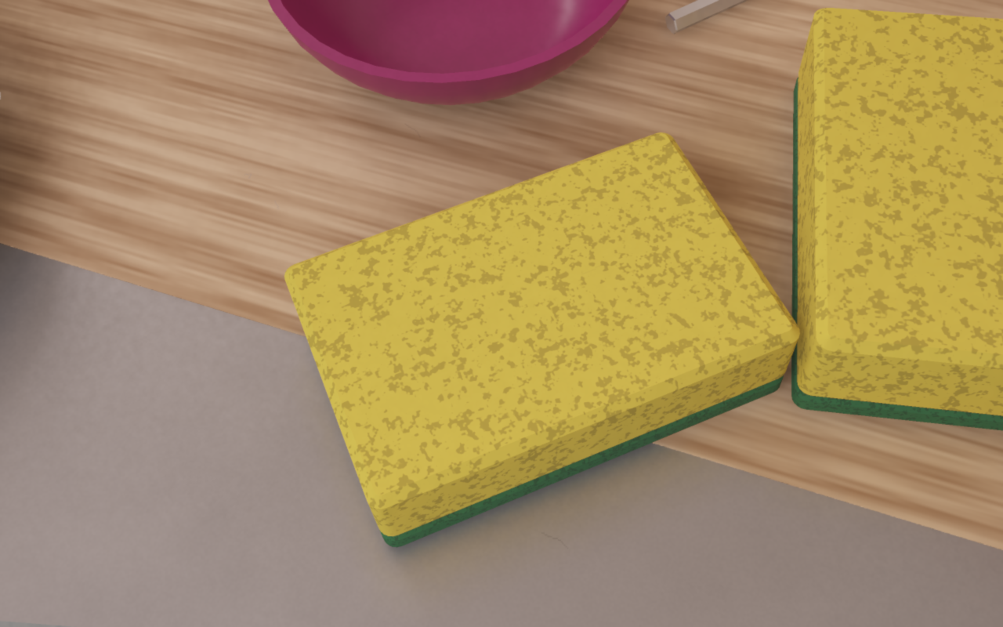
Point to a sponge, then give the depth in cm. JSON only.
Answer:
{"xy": [537, 334], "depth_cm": 22.3}

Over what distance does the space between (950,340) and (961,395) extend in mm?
17

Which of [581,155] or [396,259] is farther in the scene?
[581,155]

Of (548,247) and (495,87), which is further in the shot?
(495,87)

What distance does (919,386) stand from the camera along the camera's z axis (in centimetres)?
22.2

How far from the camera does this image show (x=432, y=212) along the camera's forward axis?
0.273 m

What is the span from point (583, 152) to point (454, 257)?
2.53 inches

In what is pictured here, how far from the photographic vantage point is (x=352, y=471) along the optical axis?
0.237m

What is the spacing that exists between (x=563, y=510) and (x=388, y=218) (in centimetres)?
9.0

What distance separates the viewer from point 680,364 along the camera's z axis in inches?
8.55

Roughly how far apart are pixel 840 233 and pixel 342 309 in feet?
0.354

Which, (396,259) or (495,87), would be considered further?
(495,87)

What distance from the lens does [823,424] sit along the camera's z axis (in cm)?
23.7

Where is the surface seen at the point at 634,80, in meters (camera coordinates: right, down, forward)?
(0.037, -0.064, 0.293)

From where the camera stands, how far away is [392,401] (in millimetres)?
216

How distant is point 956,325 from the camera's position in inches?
8.43

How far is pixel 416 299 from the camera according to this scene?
0.228 meters

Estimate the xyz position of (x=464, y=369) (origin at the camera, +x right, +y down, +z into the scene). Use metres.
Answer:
(-0.008, 0.012, 0.219)
